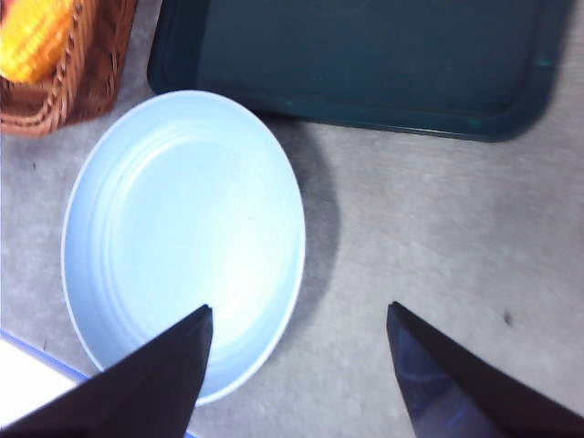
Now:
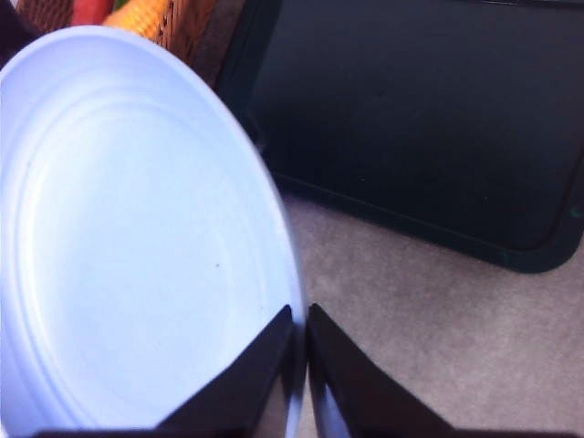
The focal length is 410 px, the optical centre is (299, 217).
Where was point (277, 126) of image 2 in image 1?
[229, 46]
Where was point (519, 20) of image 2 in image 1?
out of view
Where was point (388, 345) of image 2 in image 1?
[367, 246]
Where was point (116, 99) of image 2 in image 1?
out of view
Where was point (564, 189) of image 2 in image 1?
[530, 44]
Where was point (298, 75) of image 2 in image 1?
out of view
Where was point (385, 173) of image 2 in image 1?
[344, 70]
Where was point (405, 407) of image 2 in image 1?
on the gripper
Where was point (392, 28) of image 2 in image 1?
out of view
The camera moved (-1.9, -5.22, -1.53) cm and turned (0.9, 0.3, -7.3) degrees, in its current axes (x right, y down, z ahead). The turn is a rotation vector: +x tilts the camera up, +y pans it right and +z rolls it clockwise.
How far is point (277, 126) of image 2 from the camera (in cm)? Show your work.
Same point in image 1: (229, 46)
Lens distortion: small
Corrected for the turn = (229, 46) rotated by (-0.9, -0.3, 7.3) degrees = (249, 46)
Parallax in y = 46 - 126 = -80 px
Pixels from centre = 46 - 217 = -171 px
Depth = (focal length · move down - pixels from centre · move ahead) / parallax = (410 · (-5.22) - (-171) · (-1.53)) / (-80) = (-2140.2 - 261.63) / (-80) = -2401.83 / (-80) = 30.0 cm
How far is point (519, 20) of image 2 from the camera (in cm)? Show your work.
Same point in image 1: out of view, so can't triangulate
Depth ≈ 24.5 cm
